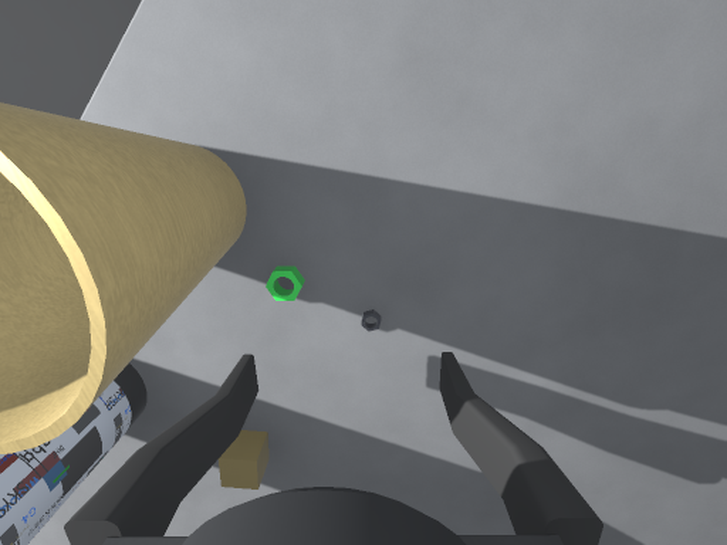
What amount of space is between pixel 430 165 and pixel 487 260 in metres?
0.055

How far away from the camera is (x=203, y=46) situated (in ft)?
0.502

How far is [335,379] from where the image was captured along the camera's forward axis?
0.207 meters

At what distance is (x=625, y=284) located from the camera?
0.594ft

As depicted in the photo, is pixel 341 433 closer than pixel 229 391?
No

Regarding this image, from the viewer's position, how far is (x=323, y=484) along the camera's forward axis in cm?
23.5

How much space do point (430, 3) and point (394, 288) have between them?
12.4cm

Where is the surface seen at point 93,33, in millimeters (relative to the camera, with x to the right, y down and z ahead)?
(-539, -477, 718)

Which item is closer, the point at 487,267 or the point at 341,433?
the point at 487,267

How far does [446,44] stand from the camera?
0.489ft

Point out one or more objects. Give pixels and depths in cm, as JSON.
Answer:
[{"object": "nut", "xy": [371, 325], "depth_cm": 19.2}, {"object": "block", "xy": [244, 460], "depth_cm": 20.2}, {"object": "cup", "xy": [117, 250], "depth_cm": 7.5}]

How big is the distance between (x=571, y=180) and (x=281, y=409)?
0.197m

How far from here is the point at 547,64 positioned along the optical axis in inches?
5.91

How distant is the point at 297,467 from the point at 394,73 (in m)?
0.231

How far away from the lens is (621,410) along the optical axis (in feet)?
0.678

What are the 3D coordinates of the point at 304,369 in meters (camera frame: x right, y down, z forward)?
(-0.034, 0.056, 0.206)

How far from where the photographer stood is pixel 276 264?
185 mm
